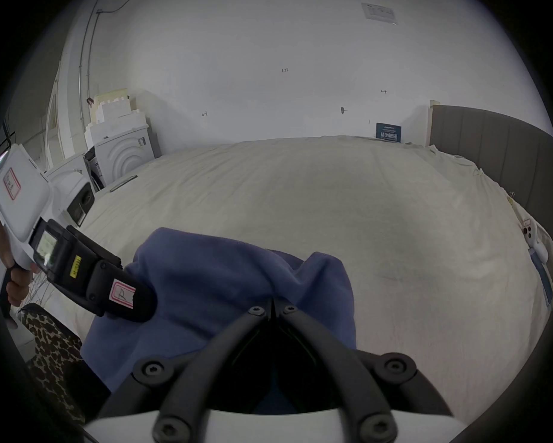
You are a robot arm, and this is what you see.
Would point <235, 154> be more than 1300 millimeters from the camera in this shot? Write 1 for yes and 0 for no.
0
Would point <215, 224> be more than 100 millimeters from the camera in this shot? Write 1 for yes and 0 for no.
1
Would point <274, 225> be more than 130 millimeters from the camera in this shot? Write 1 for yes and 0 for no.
1
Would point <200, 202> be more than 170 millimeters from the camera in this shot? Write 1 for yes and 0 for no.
1
